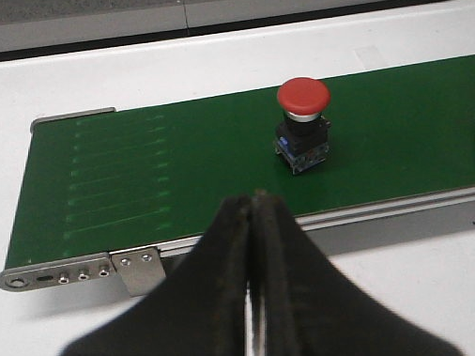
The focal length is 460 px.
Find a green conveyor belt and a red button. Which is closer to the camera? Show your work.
Green conveyor belt: pixel (140, 177), depth ≈ 38.5 cm
Red button: pixel (302, 95), depth ≈ 33.3 cm
Compare the depths: 33.3 < 38.5
Closer: red button
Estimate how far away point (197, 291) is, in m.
0.075
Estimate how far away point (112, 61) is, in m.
0.601
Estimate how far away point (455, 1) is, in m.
0.660
